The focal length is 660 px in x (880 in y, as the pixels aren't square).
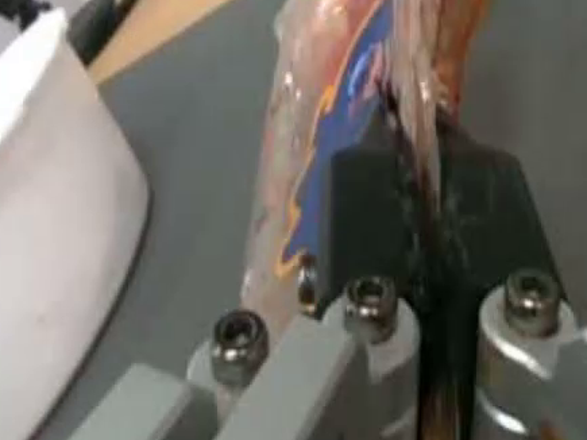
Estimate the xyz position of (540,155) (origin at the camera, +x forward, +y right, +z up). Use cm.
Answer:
(21.1, 8.2, 1.6)

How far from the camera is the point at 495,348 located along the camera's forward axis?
0.089m

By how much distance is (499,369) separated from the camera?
0.294 ft

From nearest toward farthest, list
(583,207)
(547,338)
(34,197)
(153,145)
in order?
(547,338), (583,207), (34,197), (153,145)

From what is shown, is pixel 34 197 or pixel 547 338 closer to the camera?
pixel 547 338

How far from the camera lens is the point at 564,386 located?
3.28 inches

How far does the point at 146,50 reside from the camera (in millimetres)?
639

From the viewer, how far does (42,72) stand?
0.324 m

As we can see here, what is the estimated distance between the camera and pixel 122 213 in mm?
367

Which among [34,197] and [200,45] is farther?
[200,45]

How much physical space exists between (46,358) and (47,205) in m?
0.055

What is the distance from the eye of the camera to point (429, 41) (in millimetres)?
135

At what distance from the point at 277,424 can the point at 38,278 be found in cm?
27.3

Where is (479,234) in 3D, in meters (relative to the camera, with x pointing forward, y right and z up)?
(0.105, 0.030, -0.002)

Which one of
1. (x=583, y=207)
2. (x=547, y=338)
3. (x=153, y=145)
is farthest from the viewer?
(x=153, y=145)

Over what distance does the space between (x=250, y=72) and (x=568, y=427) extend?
0.353 metres

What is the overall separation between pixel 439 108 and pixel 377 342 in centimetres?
5.2

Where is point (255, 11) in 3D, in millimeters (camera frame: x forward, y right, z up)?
(473, -26, 114)

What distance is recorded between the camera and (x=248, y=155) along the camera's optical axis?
36.0 centimetres

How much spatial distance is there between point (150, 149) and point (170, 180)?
61 millimetres

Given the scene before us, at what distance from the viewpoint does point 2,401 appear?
1.068 feet

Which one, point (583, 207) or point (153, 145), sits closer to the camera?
point (583, 207)

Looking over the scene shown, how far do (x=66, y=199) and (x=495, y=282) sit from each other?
0.899ft
